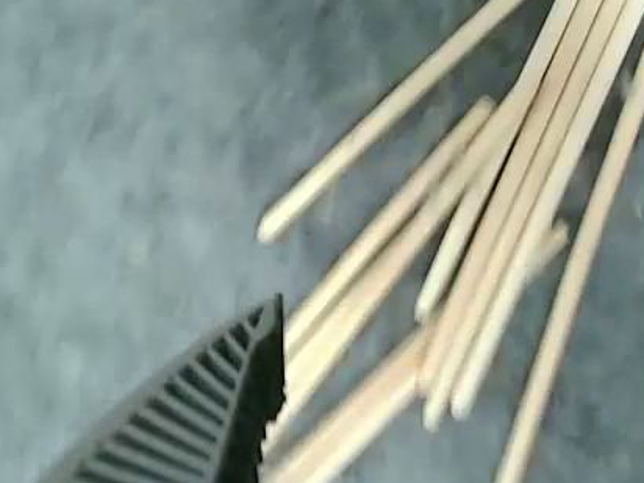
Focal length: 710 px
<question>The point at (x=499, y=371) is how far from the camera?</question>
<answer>about 193 mm</answer>
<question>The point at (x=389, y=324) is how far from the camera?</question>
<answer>about 193 mm</answer>
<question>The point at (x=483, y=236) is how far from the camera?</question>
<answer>about 178 mm</answer>
